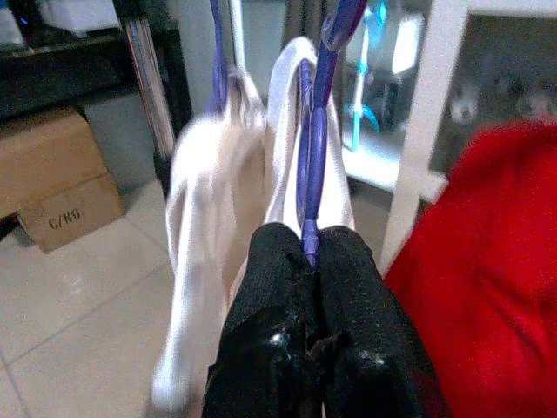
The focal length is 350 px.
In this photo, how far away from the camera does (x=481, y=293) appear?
23.8 cm

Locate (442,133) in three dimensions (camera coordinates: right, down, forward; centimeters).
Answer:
(33.8, -14.8, 73.0)

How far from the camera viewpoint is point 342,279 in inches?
2.83

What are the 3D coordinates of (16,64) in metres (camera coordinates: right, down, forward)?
(-0.759, -0.404, 1.007)

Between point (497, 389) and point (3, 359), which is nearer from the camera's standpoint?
point (497, 389)

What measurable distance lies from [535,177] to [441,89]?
20.85 inches

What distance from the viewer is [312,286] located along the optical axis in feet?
0.24

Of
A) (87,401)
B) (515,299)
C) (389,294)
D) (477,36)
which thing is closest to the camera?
(389,294)

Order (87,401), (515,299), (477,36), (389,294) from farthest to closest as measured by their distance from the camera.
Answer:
(87,401)
(477,36)
(515,299)
(389,294)

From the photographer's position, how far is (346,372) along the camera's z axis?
0.06 meters

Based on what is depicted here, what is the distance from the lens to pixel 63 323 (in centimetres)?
104.6

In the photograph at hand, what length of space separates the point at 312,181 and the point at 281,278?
1.44 inches

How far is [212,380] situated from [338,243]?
0.136 ft

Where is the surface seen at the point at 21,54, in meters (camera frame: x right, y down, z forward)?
(-0.742, -0.431, 1.005)

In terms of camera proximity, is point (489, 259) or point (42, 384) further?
point (42, 384)

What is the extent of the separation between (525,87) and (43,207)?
1.42 metres

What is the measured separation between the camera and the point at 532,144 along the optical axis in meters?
0.22

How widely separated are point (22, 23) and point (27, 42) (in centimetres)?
13.9

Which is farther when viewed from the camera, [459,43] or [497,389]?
[459,43]

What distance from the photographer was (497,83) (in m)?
0.65

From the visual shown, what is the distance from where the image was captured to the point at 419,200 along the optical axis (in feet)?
2.71

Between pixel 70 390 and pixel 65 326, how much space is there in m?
0.21

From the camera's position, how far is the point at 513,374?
0.22m
